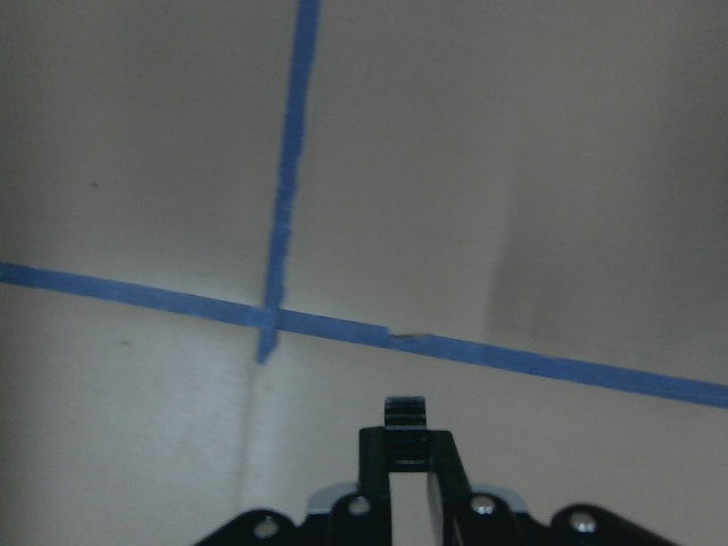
Query: What is the distance between the camera and pixel (236,303) in centimetres? Roughly is fine.
Result: About 25 cm from the camera.
Query: Camera-to-spot located at (405,410) range in centimetres? Roughly is fine.
Result: About 16 cm from the camera.
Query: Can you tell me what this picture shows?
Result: A dark robot gripper is over a plain, pale surface marked with two crossing strips of blue tape.
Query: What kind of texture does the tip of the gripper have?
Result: Horizontal ridges
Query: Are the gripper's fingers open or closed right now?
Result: They look closed
Query: Check: pixel (645,350) nearer than 12 cm to camera? (Y/N)
Result: N.
Query: What's the z-distance of pixel (271,357) from the camera in centimetres? Roughly is fine.
Result: I'd say 25 cm.
